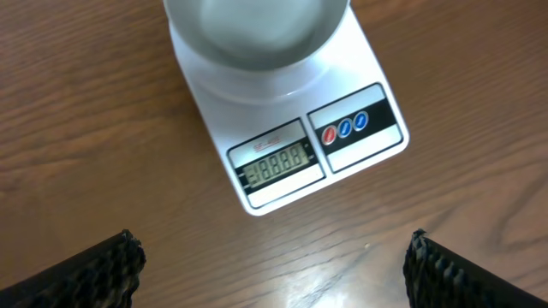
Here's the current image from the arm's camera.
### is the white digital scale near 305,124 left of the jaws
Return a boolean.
false

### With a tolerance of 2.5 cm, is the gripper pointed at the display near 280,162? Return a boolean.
false

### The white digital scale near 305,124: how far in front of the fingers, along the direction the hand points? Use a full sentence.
Along where the gripper points, the separation between its tips and the white digital scale near 305,124 is 14.7 cm.

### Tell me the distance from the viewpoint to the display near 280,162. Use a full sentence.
From the lens, the display near 280,162 is about 23.0 cm away.

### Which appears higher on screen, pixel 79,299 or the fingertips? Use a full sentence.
The fingertips are higher in the camera image.

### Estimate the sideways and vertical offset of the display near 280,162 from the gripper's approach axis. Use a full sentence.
The sideways and vertical offset from the gripper's axis to the display near 280,162 is 0.4 cm to the right and 3.5 cm down.

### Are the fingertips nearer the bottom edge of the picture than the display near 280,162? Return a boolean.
True.

